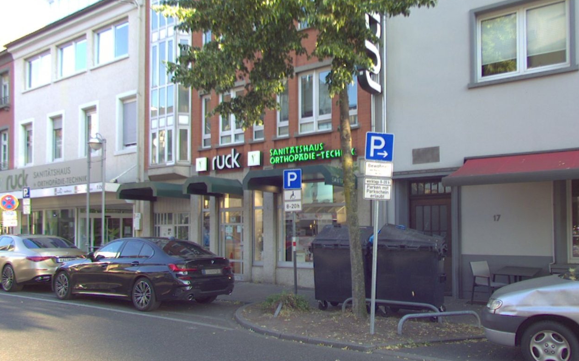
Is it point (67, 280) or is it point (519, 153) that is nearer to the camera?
point (519, 153)

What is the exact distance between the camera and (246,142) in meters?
13.7

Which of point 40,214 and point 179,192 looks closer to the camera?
point 179,192

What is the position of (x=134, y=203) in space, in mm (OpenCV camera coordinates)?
(-5484, 829, 16576)

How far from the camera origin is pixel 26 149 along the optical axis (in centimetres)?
2197

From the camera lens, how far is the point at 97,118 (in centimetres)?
1837

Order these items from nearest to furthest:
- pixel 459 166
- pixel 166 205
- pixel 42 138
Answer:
pixel 459 166
pixel 166 205
pixel 42 138

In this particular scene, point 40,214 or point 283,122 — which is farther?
point 40,214

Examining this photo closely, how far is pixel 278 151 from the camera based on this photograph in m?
12.7

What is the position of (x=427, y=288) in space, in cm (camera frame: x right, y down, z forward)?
(234, 177, 759)

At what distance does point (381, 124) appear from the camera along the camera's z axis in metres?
11.3

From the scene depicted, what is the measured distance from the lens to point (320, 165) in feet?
34.5

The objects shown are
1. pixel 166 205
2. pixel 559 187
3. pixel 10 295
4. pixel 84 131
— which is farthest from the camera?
pixel 84 131

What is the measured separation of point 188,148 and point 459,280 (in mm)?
11392

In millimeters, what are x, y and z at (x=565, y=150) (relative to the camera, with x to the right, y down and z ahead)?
(5329, -562, 8739)

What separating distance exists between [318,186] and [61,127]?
48.0 ft

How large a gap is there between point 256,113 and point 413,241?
3.42 metres

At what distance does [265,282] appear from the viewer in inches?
502

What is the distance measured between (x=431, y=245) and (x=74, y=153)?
54.7ft

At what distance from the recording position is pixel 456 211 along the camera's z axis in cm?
995

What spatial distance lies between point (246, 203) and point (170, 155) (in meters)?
4.87

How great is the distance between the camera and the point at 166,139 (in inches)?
599

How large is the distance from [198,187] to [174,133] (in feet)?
8.41
